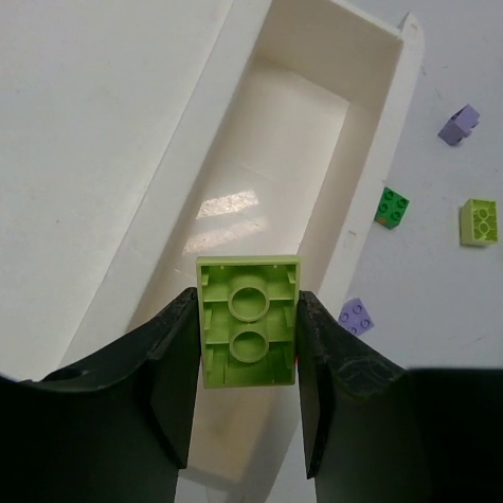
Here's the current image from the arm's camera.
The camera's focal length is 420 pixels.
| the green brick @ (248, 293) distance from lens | 5.4 inches |
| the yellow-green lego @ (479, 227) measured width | 1.5 inches |
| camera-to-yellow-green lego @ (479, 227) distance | 17.7 inches |
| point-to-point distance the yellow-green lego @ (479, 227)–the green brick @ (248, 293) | 15.5 inches |
